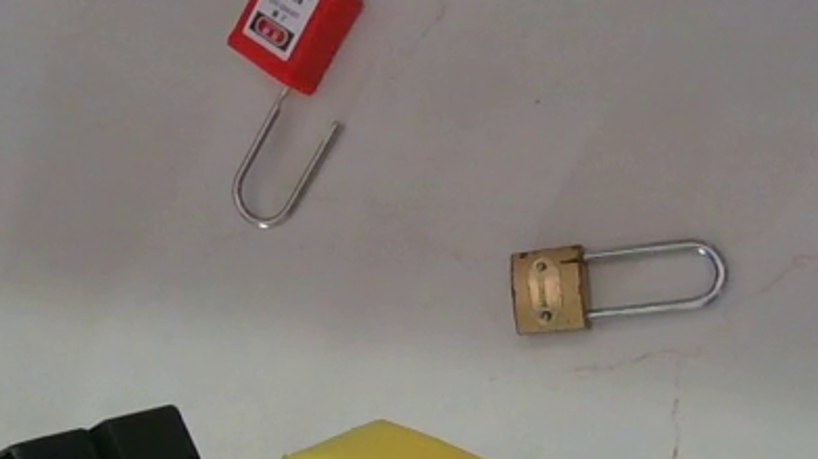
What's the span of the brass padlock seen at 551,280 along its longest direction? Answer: 7.2 centimetres
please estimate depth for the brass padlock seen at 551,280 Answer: 28.8 centimetres
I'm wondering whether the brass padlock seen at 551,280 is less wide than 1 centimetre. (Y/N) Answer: N
